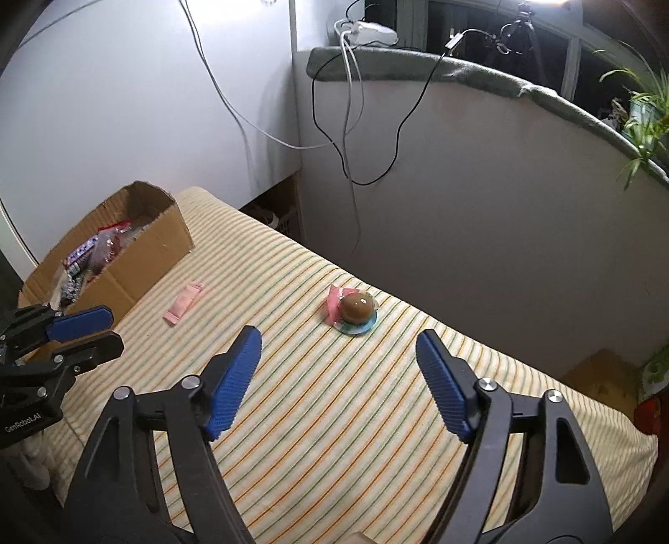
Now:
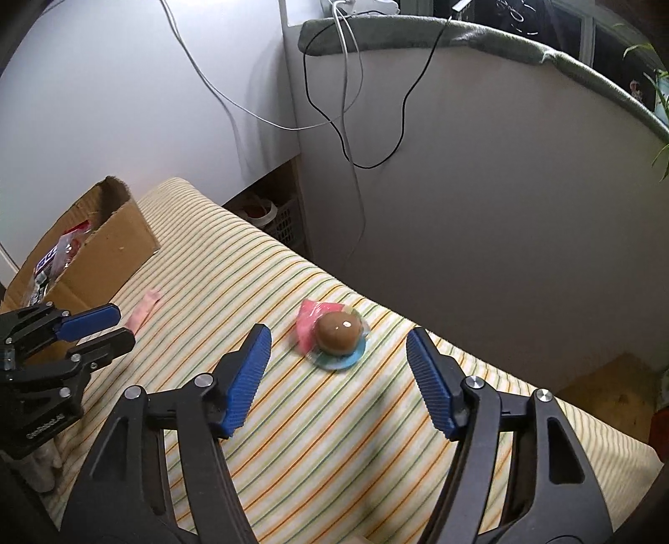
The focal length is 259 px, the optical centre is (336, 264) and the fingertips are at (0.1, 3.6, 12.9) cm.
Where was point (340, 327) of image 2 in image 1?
[358, 303]
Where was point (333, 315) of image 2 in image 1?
[353, 295]
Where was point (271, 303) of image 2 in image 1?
[302, 290]
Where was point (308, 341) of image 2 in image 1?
[335, 314]
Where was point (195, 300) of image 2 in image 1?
[237, 289]
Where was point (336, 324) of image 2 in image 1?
[355, 301]
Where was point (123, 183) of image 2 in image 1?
[158, 188]
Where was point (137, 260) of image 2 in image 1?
[176, 256]
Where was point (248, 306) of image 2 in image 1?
[285, 292]
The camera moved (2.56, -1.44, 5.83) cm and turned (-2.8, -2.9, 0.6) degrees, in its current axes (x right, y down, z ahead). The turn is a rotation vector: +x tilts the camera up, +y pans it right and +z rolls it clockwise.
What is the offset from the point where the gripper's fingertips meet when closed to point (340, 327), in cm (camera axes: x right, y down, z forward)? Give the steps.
Match in image 1: (358, 303)
Lens distortion: small
Without the rotation = (358, 303) rotated by (2.8, 2.9, -0.6) degrees = (371, 290)
Shift in y = 290 − 327 = -37 px
Pixels from centre = 290 − 264 = 26 px
Depth = (focal length × move down − pixels from centre × move ahead) ÷ shift = (259 × (-1.44) − 26 × 5.83) ÷ (-37) = (-372.96 − 151.58) ÷ (-37) = -524.54 ÷ (-37) = 14.2 cm
Right of the camera = (x − centre x) × depth ÷ focal length = (340 − 336) × 14.2 ÷ 259 = 0.2 cm
Down from the camera = (y − centre y) × depth ÷ focal length = (327 − 264) × 14.2 ÷ 259 = 3.5 cm
From the fingertips = (right, down, depth) − fingertips = (0.2, 3.5, 14.2) − (0.1, 3.6, 12.9) = (0.1, -0.1, 1.3) cm
Between the fingers? maybe
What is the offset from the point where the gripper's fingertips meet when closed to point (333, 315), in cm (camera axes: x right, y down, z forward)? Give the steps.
Match in image 1: (353, 295)
Lens distortion: small
Without the rotation = (353, 295) rotated by (2.8, 2.9, -0.6) degrees = (366, 282)
Shift in x = 366 − 333 = 33 px
Pixels from centre = 366 − 336 = 30 px
Depth = (focal length × move right − pixels from centre × move ahead) ÷ shift = (259 × 2.56 − 30 × 5.83) ÷ 33 = (663.04 − 174.9) ÷ 33 = 488.14 ÷ 33 = 14.8 cm
Right of the camera = (x − centre x) × depth ÷ focal length = (333 − 336) × 14.8 ÷ 259 = -0.2 cm
Down from the camera = (y − centre y) × depth ÷ focal length = (315 − 264) × 14.8 ÷ 259 = 2.9 cm
From the fingertips = (right, down, depth) − fingertips = (-0.2, 2.9, 14.8) − (0.1, 3.6, 12.9) = (-0.3, -0.7, 1.9) cm
Between the fingers? no
